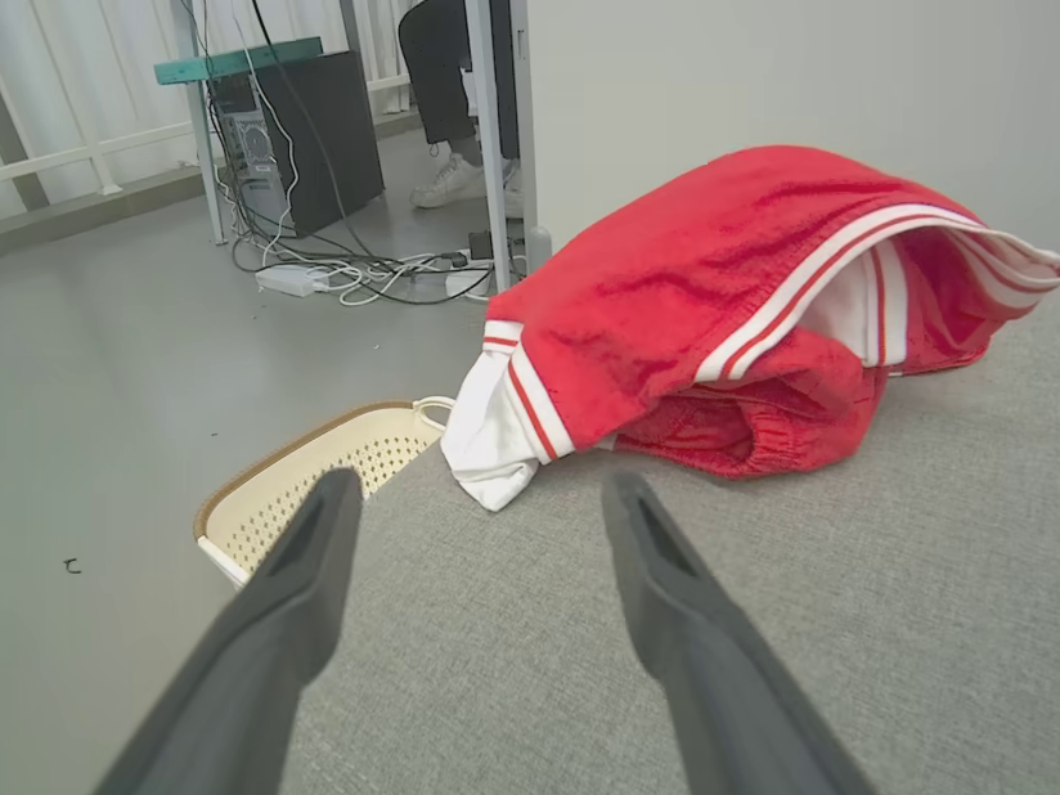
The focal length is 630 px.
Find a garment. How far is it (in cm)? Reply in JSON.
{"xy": [790, 281], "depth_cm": 23.4}
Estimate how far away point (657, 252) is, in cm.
26.4
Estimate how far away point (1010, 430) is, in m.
0.270
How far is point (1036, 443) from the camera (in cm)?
26.1
